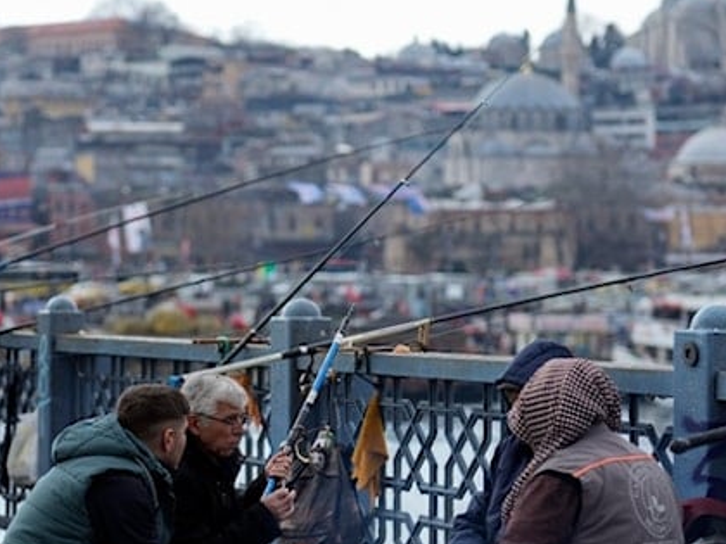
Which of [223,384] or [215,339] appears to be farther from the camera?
[215,339]

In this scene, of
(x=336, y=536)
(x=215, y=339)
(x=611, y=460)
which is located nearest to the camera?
(x=611, y=460)

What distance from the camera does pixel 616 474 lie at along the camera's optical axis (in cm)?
510

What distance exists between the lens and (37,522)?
213 inches

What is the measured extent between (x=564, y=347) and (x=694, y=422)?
1.03 ft

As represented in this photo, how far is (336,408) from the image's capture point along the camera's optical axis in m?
7.18

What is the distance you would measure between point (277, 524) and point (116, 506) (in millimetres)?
692

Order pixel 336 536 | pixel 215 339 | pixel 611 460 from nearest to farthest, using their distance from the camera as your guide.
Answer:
pixel 611 460, pixel 336 536, pixel 215 339

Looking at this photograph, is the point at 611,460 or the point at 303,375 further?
the point at 303,375

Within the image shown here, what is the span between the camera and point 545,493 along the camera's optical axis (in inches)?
200

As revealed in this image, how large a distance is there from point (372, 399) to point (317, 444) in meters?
0.25

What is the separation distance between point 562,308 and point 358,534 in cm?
7270

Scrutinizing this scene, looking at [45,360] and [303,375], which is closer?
[303,375]

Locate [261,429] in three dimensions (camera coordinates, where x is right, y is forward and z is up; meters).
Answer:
(-0.28, 7.71, -0.44)

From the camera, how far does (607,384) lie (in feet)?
17.2

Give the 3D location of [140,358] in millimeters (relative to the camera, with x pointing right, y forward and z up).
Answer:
(-699, 8619, -272)

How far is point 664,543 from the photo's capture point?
5110 mm

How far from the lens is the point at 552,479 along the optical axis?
16.7 ft

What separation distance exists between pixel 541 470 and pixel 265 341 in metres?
2.87

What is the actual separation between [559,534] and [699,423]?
839 mm

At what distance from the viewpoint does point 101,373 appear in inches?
356

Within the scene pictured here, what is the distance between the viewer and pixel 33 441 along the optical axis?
9626mm

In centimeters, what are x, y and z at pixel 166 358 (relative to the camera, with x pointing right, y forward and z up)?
(-60, 841, -27)
